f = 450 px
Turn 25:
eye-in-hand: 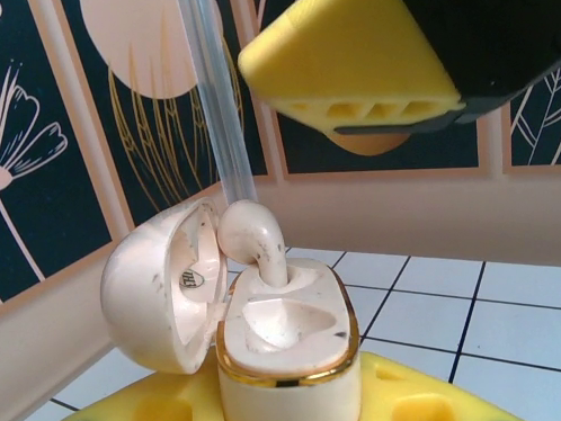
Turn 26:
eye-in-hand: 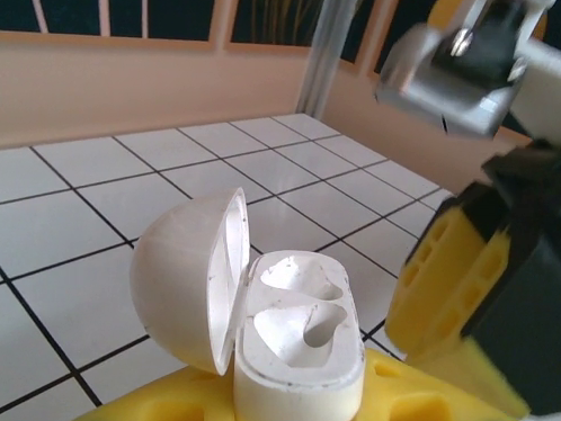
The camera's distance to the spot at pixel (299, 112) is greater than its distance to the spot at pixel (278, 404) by 83.7 cm.
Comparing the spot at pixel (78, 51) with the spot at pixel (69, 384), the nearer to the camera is the spot at pixel (69, 384).
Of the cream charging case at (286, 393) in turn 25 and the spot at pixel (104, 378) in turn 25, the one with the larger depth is the spot at pixel (104, 378) in turn 25.
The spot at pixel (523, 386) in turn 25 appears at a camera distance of 38.7 cm.
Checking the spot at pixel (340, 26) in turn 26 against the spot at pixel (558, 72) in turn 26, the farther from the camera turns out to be the spot at pixel (340, 26) in turn 26.
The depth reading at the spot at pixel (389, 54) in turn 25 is 11.5 cm.
